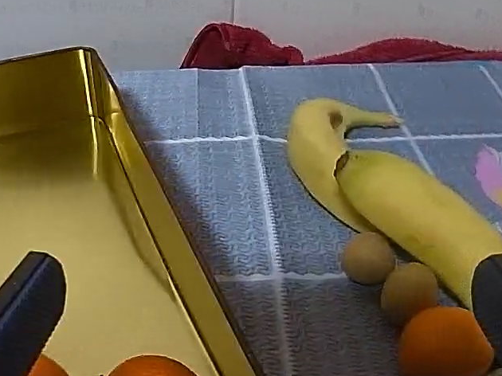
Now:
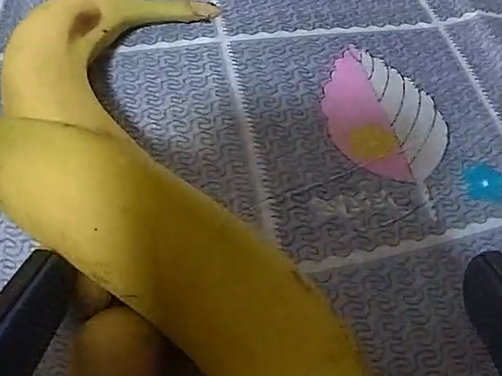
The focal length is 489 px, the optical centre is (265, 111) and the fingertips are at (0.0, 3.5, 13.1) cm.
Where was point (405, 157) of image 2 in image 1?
out of view
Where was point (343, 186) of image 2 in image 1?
[498, 217]
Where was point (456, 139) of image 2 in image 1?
out of view
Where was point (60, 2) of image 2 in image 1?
[315, 104]
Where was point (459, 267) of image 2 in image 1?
out of view
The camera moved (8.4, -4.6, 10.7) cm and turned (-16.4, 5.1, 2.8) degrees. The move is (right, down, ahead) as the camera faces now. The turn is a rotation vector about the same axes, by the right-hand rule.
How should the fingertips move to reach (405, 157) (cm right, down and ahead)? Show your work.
Match in image 1: out of view, so can't triangulate
Depth by eye ≈ 17.2 cm
Right of the camera ≈ 5.1 cm
Down from the camera ≈ 1.7 cm
From the fingertips = (right, down, depth) − fingertips = (5.1, 1.7, 17.2) − (0.0, 3.5, 13.1) = (5.1, -1.8, 4.1) cm
Between the fingers? no
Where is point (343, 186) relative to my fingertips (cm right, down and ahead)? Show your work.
Match in image 1: (498, 217)
Lens distortion: too large to triangulate
Depth by eye ≈ 16.4 cm
Right of the camera = (x − centre x) × depth / focal length = (343 − 265) × 16.4 / 489 = 2.6 cm
Down from the camera = (y − centre y) × depth / focal length = (186 − 111) × 16.4 / 489 = 2.5 cm
From the fingertips = (right, down, depth) − fingertips = (2.6, 2.5, 16.4) − (0.0, 3.5, 13.1) = (2.6, -1.0, 3.3) cm
Between the fingers? no
